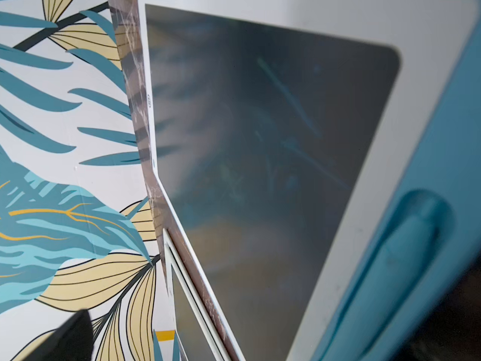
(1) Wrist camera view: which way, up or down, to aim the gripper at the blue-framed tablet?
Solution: up
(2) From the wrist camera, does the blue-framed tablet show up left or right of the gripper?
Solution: right
